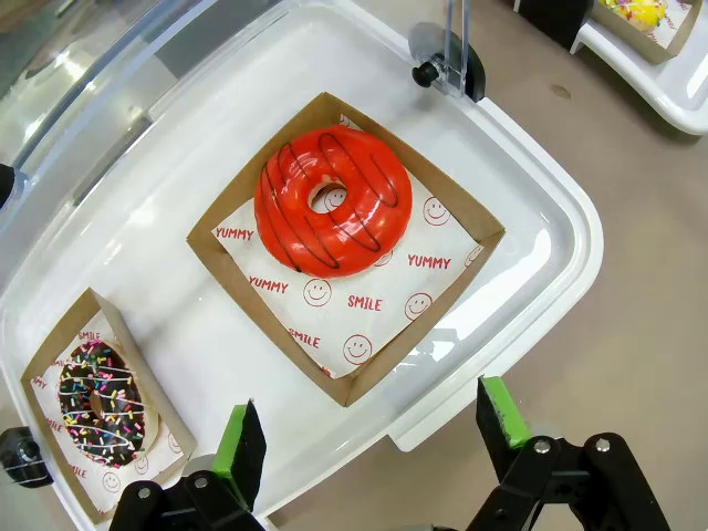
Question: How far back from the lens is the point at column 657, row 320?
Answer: 0.216 meters

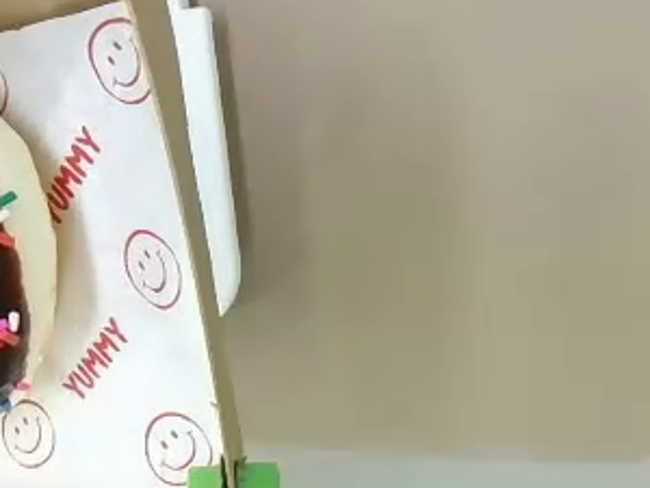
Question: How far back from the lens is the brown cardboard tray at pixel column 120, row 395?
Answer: 0.167 meters

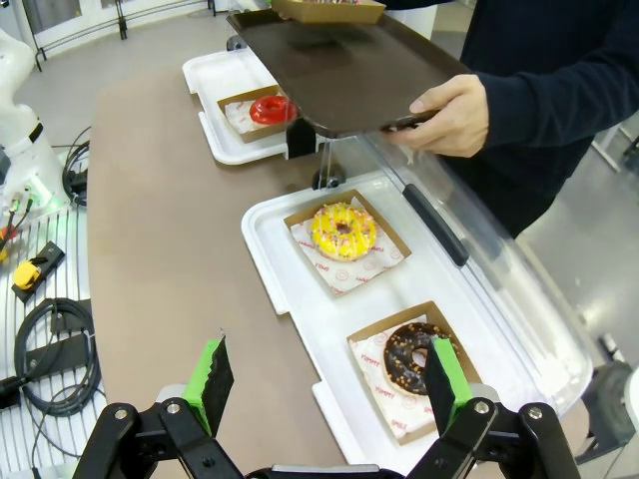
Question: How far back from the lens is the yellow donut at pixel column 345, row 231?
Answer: 0.509 meters

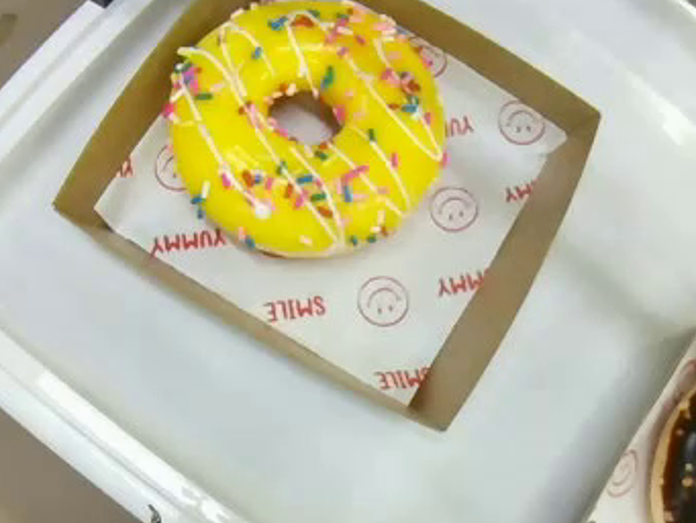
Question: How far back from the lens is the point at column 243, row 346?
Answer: 0.243 meters

